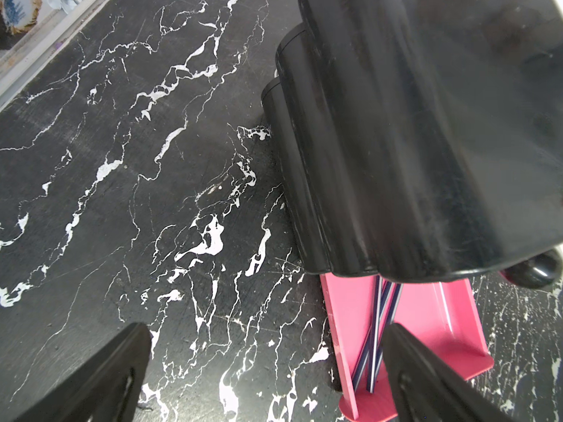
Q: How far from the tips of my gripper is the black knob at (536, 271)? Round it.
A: Approximately 7 inches
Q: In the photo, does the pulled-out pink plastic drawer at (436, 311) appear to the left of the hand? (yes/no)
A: No
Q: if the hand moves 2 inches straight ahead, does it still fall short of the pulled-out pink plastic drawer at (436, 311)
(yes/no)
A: Yes
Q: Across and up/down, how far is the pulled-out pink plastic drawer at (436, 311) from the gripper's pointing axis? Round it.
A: Right: 8 inches / down: 6 inches
